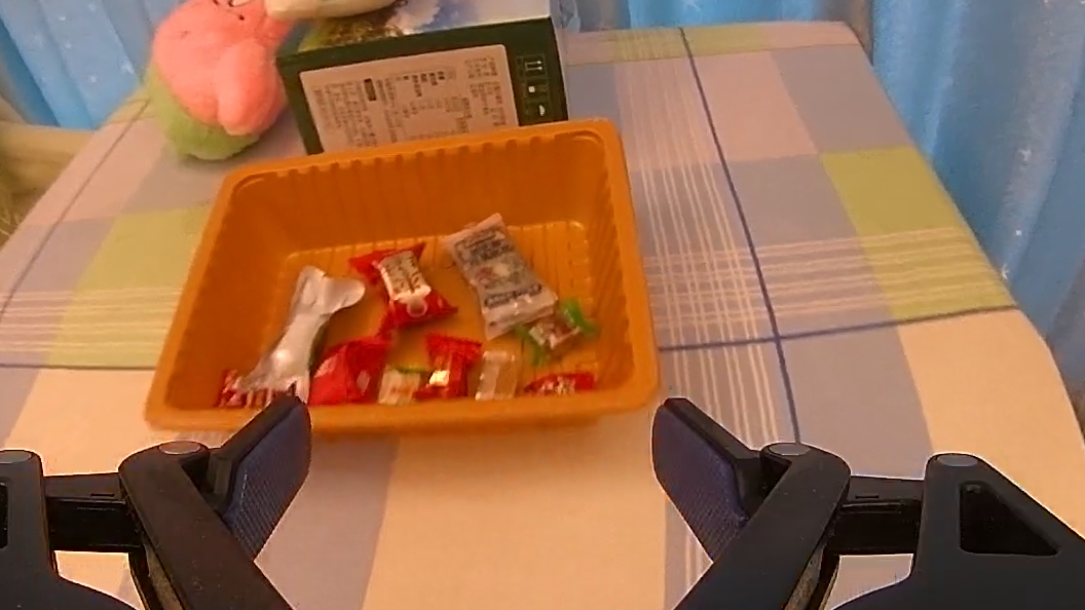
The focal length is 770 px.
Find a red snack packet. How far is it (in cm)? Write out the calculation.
Position in the image: (395, 270)
Opposite edges: (385, 249), (419, 323)
Size in the image = sqrt((419 - 385)^2 + (323 - 249)^2) = 81 px
Physical size ≈ 5.1 cm
Distance = focal length * physical size / size in the image = 770 * 5.1 / 81 = 48.5 cm
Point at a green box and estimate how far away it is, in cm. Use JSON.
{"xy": [463, 56], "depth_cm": 52.3}
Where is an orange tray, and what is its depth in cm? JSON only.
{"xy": [555, 182], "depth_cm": 50.3}
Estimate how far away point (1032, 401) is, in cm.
34.6
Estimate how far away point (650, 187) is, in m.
0.549
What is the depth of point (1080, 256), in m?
0.825
